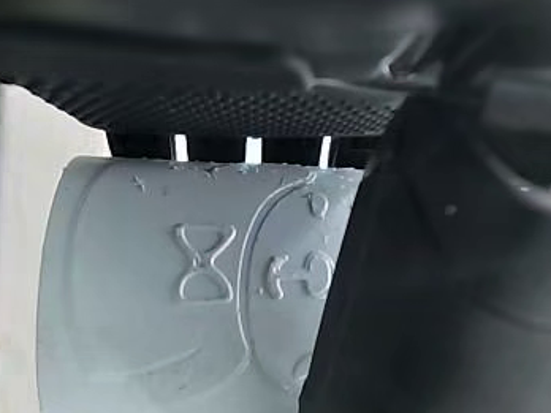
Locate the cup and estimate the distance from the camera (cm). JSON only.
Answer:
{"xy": [182, 326], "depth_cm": 8.2}

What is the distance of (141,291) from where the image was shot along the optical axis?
8.4 centimetres

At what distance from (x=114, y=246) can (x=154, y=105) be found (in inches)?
1.07

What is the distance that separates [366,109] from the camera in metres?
0.070

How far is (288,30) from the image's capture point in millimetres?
48

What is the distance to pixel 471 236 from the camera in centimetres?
4.5

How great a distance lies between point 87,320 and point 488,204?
0.069 meters

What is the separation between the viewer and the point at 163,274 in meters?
0.085

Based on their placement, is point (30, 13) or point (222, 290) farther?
point (222, 290)

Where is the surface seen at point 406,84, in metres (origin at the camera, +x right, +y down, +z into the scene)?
(0.014, -0.013, 0.052)

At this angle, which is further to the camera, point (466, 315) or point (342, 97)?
point (342, 97)

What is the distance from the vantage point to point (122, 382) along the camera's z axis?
0.268 feet

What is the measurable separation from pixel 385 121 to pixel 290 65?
0.026 metres

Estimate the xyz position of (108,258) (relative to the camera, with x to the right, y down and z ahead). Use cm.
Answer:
(-3.1, 1.0, 8.6)

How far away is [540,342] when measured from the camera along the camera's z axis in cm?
4.4

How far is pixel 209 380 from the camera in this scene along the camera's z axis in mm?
81
